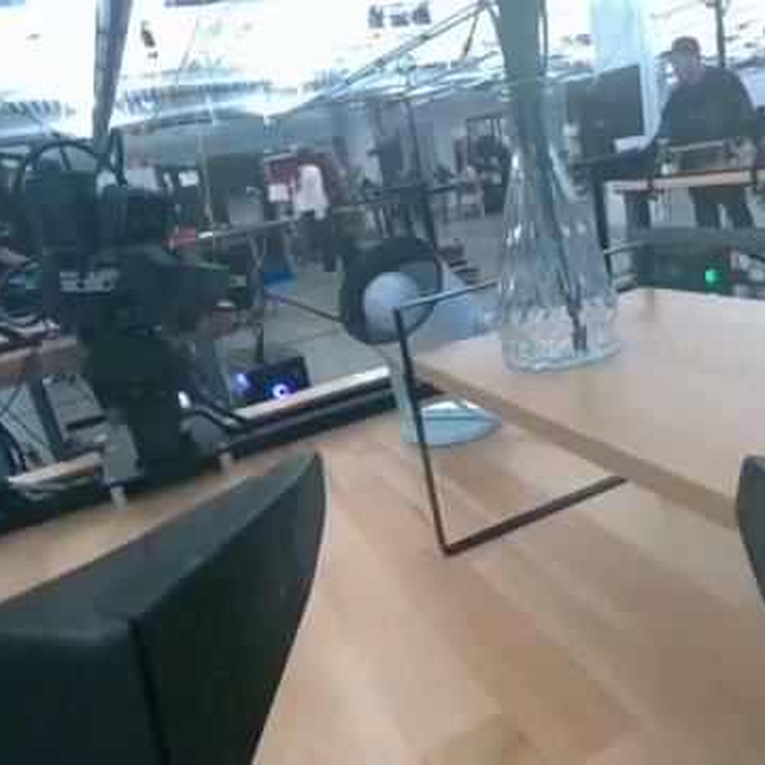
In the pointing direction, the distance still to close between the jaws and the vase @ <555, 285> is 10.3 inches.
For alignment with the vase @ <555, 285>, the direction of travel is right.
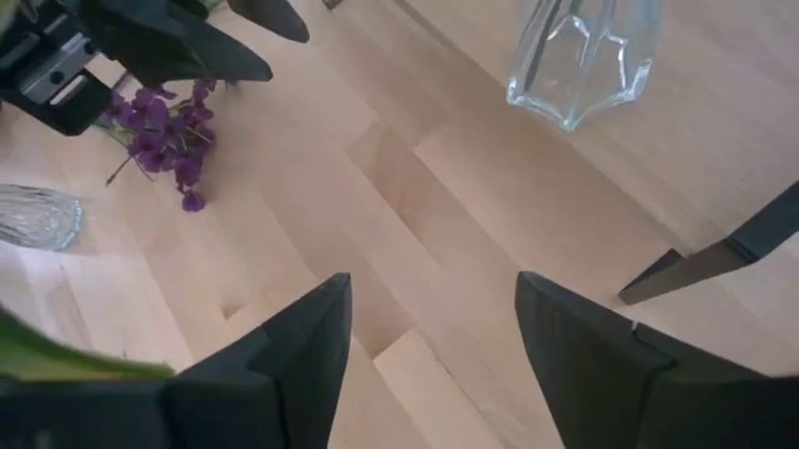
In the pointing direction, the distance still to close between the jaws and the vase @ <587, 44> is 4.5 inches.
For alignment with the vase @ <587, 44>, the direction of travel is right.
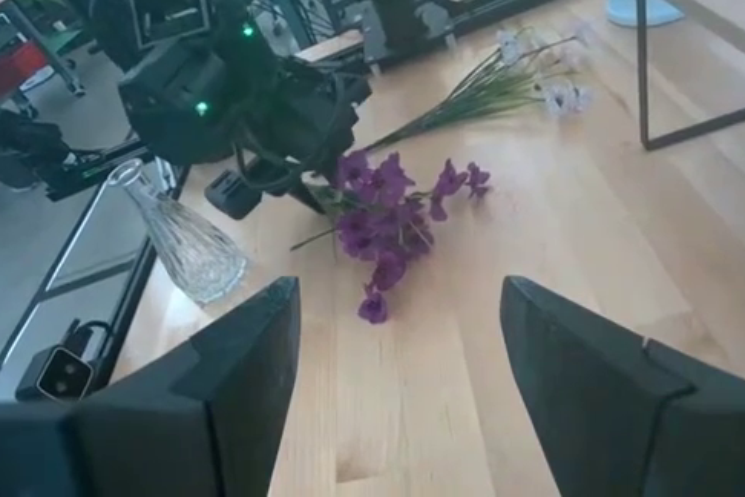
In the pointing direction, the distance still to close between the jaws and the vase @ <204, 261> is 12.9 inches.
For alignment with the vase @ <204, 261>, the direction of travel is left.
